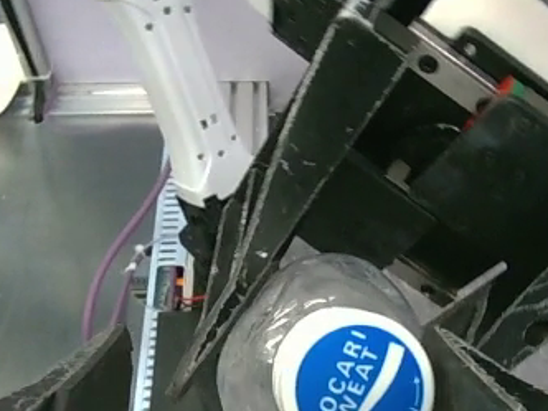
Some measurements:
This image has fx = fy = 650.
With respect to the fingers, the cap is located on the right.
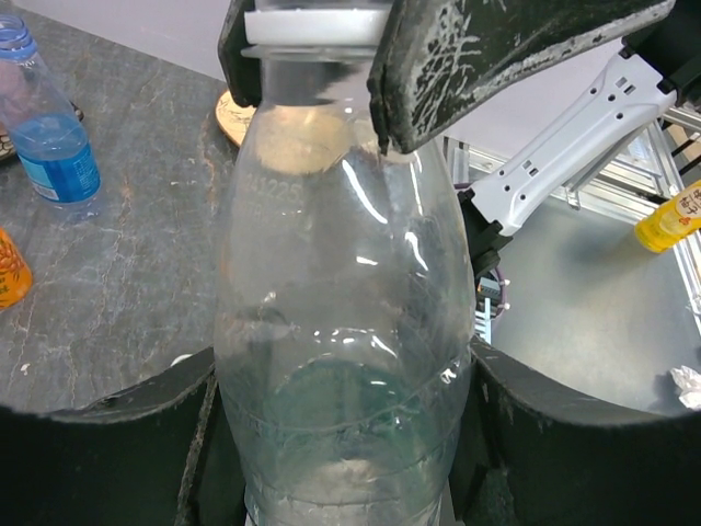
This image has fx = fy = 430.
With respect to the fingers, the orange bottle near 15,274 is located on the left.
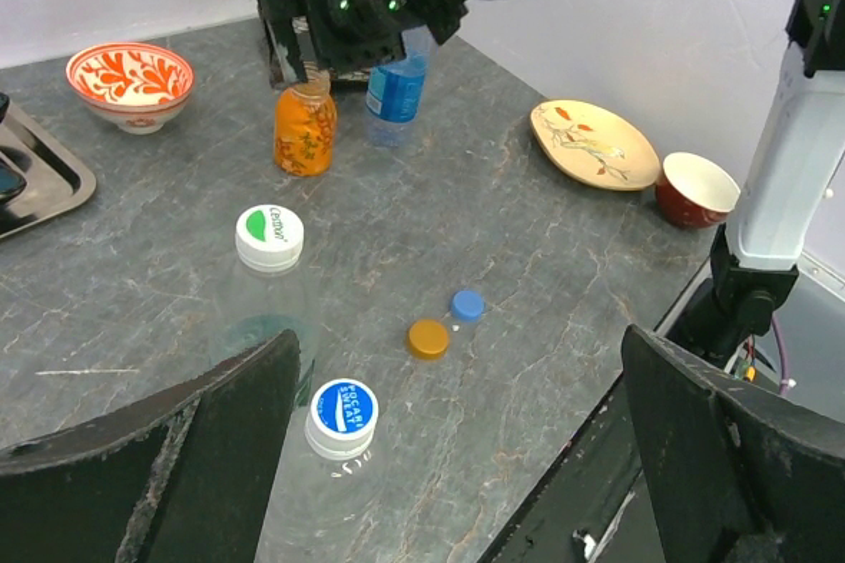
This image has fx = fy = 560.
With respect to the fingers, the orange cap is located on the left.
